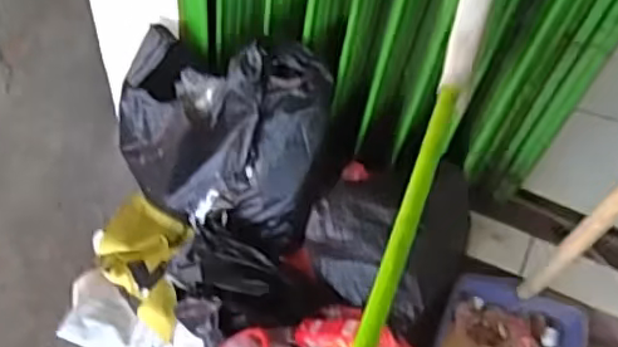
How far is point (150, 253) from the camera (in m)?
1.265
